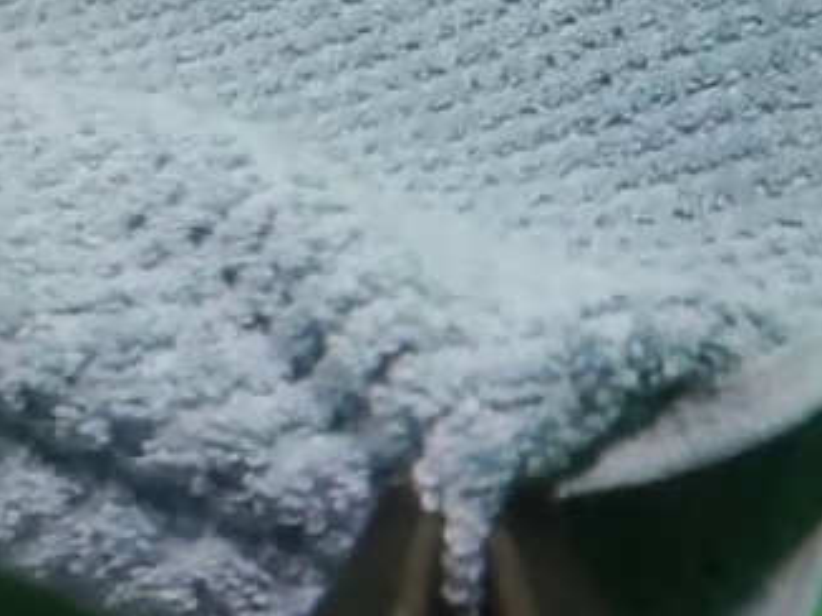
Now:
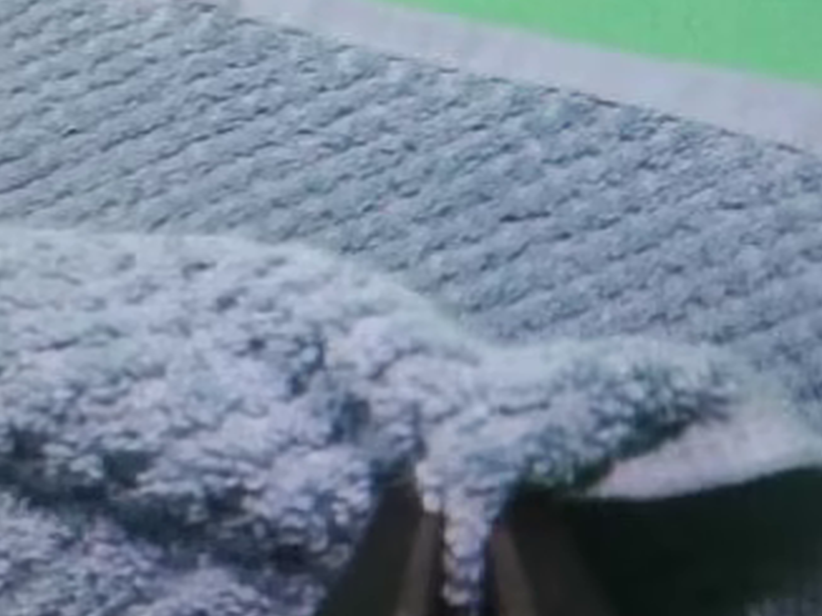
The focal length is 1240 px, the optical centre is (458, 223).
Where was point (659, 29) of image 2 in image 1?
out of view
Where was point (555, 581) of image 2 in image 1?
on the gripper
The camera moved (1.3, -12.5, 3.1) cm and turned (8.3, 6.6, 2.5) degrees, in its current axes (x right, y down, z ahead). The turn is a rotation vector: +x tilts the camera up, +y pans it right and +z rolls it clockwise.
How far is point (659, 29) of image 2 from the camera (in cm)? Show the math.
Match in image 1: out of view, so can't triangulate
Depth ≈ 26.5 cm
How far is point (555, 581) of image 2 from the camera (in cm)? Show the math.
Match in image 1: it moves with the camera, so can't triangulate
Depth ≈ 9.7 cm
